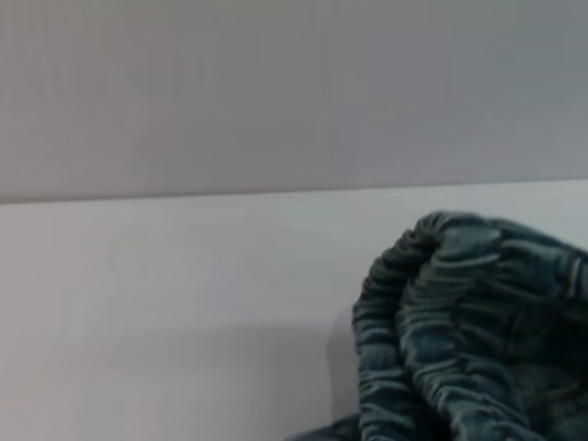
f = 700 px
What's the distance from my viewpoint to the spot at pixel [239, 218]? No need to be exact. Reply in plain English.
In this image, the depth of the spot at pixel [239, 218] is roughly 0.32 m.
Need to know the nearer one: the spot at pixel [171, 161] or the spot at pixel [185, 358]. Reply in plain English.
Looking at the spot at pixel [171, 161] and the spot at pixel [185, 358], the camera sits closer to the spot at pixel [185, 358].
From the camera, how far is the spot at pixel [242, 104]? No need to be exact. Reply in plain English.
The spot at pixel [242, 104] has a depth from the camera of 0.31 m.
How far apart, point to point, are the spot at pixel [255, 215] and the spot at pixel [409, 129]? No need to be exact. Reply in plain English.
The Euclidean distance from the spot at pixel [255, 215] to the spot at pixel [409, 129] measures 0.08 m.
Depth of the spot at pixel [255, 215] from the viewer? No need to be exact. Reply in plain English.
In this image, the depth of the spot at pixel [255, 215] is roughly 0.32 m.
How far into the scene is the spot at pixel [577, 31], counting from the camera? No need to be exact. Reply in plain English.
Seen from the camera, the spot at pixel [577, 31] lies at a depth of 0.29 m.
